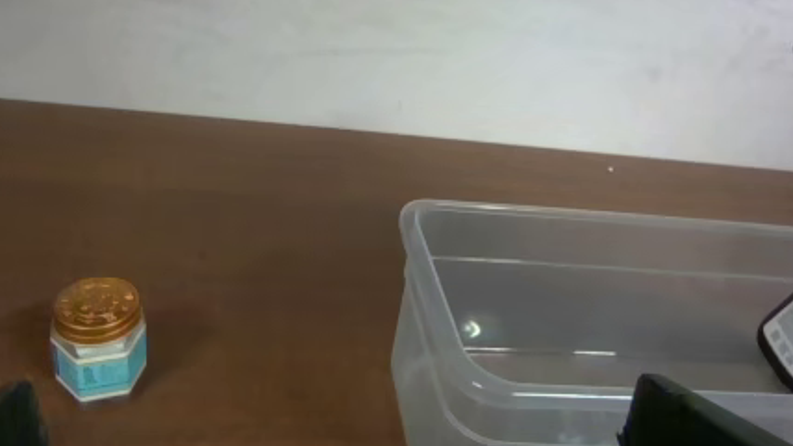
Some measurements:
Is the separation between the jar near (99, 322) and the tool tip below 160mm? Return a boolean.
False
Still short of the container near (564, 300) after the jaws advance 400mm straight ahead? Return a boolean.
False
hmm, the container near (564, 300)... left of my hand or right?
Right
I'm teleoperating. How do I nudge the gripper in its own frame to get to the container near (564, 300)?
Right by 130mm, down by 136mm, forward by 217mm
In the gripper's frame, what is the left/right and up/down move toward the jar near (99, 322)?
Left by 111mm, down by 101mm
